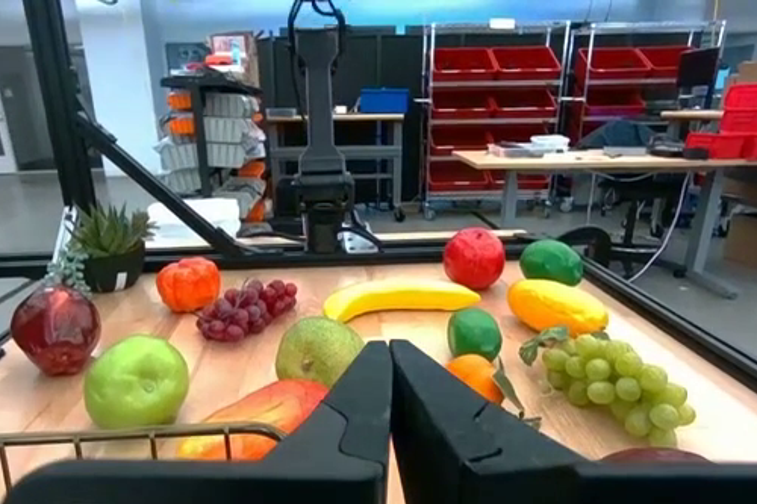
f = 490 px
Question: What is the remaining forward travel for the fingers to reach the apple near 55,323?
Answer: 30.9 cm ahead.

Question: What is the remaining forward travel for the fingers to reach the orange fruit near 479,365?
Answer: 23.8 cm ahead.

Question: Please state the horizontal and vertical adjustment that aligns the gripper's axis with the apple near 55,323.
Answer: Go 27.2 cm left and 14.3 cm down.

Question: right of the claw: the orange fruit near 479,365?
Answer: Yep

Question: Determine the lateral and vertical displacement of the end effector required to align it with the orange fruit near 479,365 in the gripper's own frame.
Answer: You'd move 10.0 cm right and 14.5 cm down.

